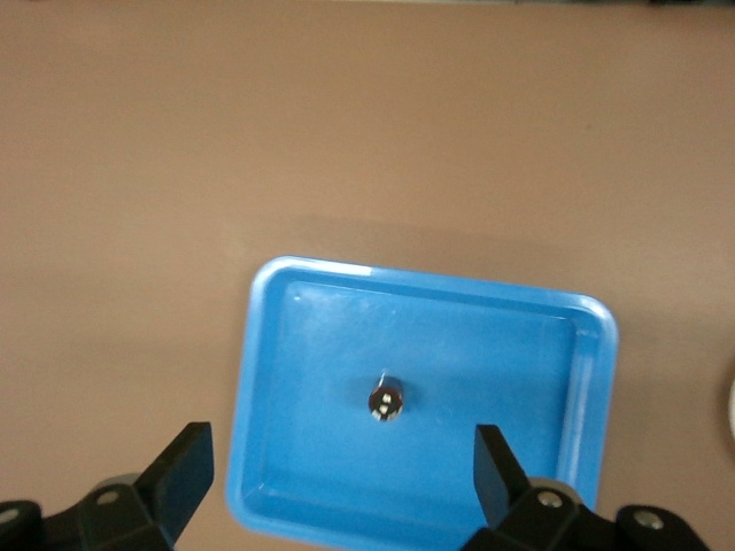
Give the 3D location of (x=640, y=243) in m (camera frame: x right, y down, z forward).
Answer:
(0.252, -0.034, 0.414)

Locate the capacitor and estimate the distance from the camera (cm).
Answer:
(386, 402), 39.0 cm

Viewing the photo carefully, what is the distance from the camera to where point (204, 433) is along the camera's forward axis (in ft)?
0.473

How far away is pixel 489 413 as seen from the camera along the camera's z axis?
0.428 meters

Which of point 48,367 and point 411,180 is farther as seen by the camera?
point 48,367

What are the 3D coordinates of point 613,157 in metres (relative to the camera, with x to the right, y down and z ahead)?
(0.228, -0.115, 0.416)

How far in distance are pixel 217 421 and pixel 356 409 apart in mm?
145

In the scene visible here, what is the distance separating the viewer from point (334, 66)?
44.0cm

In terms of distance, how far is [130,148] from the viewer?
0.461m

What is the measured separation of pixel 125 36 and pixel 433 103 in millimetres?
329

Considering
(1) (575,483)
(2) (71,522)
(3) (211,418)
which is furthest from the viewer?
(3) (211,418)

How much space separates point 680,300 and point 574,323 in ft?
0.330

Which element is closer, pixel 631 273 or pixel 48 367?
pixel 631 273

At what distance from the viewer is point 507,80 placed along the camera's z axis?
1.392 feet

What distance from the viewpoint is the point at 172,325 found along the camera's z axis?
0.458m

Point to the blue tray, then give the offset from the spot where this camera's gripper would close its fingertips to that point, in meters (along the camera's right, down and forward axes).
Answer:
(298, 344), offset (-0.062, 0.002, 0.280)

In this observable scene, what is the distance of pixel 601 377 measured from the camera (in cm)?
39.1

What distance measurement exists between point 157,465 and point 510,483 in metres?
0.094

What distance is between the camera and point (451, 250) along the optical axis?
43.1cm
